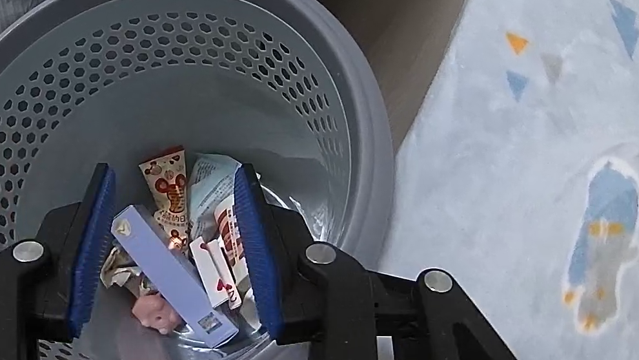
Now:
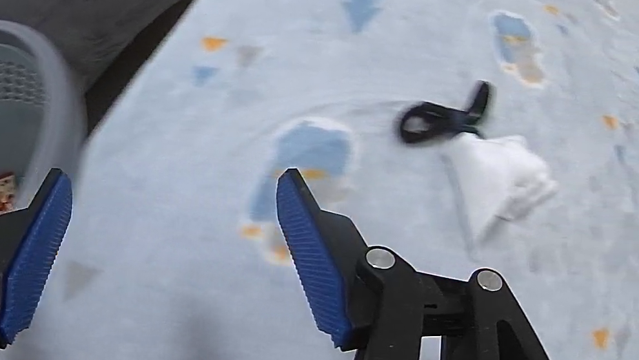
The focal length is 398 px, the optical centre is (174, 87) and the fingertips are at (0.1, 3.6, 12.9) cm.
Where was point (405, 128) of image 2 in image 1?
out of view
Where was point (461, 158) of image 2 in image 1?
out of view
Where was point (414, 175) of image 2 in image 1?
out of view
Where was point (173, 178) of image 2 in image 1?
[505, 231]
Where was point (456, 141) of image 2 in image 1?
out of view
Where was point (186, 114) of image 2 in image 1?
[511, 139]
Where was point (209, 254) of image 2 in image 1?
[532, 328]
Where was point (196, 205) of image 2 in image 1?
[526, 267]
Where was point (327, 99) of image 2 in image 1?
[622, 138]
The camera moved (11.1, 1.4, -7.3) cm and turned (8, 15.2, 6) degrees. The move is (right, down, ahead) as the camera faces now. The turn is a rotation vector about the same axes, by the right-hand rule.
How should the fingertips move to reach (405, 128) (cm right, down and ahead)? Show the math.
In image 1: out of view, so can't triangulate
Depth by eye ~ 20.0 cm
Right of the camera ~ 13.3 cm
Down from the camera ~ 2.4 cm
From the fingertips = (right, down, depth) - fingertips = (13.3, 2.4, 20.0) - (0.1, 3.6, 12.9) = (13.2, -1.2, 7.1) cm
Between the fingers? no
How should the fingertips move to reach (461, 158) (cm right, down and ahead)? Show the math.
In image 1: out of view, so can't triangulate
Depth by eye ~ 16.8 cm
Right of the camera ~ 15.2 cm
Down from the camera ~ 3.8 cm
From the fingertips = (right, down, depth) - fingertips = (15.2, 3.8, 16.8) - (0.1, 3.6, 12.9) = (15.1, 0.2, 3.9) cm
Between the fingers? no
